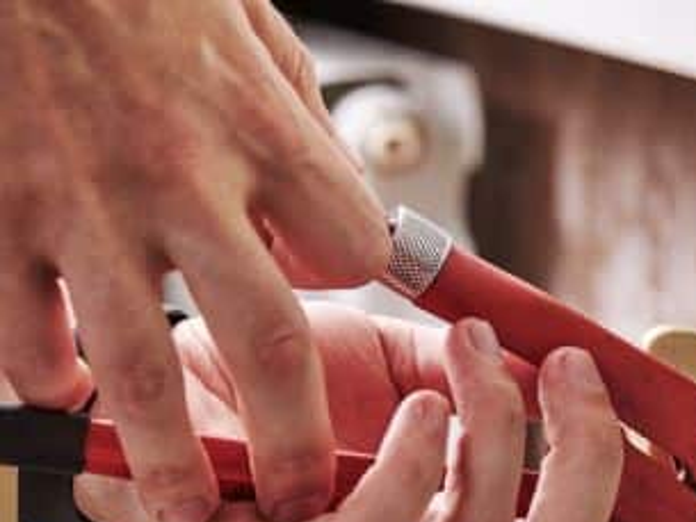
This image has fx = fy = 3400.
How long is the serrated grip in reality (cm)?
about 2.1 cm
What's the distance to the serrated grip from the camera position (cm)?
about 84.5 cm
